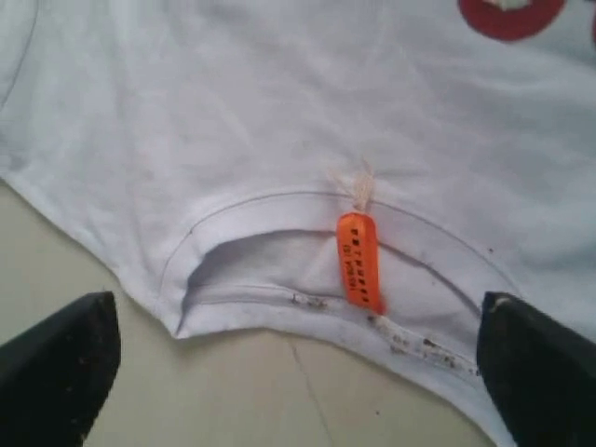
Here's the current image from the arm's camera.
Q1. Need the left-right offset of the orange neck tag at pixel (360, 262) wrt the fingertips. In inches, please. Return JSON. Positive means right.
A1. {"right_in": 1.1}

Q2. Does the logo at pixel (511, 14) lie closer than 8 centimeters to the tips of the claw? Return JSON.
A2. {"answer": false}

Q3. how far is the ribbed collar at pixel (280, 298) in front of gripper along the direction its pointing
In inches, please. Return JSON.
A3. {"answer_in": 4.1}

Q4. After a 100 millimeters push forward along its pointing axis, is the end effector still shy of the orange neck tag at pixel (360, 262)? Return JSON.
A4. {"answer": false}

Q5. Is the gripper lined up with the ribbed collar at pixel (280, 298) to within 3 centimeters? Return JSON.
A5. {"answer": false}

